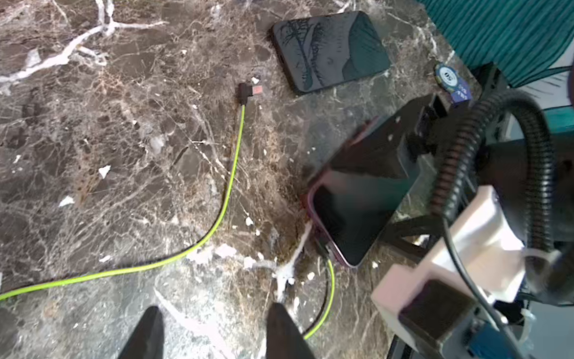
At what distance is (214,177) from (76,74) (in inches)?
4.69

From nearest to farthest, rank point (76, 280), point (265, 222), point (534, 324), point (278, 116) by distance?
point (76, 280), point (265, 222), point (278, 116), point (534, 324)

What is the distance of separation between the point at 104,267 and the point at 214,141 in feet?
0.370

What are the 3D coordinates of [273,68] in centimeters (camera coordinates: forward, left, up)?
(30.2, 1.4, 9.8)

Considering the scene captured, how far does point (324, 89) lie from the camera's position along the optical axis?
0.335 meters

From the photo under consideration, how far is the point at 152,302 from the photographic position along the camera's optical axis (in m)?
0.202

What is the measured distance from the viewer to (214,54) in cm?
26.4

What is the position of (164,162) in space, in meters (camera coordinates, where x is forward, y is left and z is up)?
(0.221, 0.087, 0.011)

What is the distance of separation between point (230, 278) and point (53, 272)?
0.113m

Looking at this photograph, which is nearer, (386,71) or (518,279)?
(518,279)

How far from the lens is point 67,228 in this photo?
0.177m

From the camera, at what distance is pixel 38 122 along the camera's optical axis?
6.84 inches

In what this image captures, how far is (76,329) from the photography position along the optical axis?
0.173 metres

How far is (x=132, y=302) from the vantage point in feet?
0.638

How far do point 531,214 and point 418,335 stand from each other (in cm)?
8.8

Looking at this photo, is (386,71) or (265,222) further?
(386,71)

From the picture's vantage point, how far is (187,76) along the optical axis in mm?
244

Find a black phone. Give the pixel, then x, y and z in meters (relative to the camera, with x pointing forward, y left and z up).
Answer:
(331, 51), at (0.343, -0.043, 0.124)
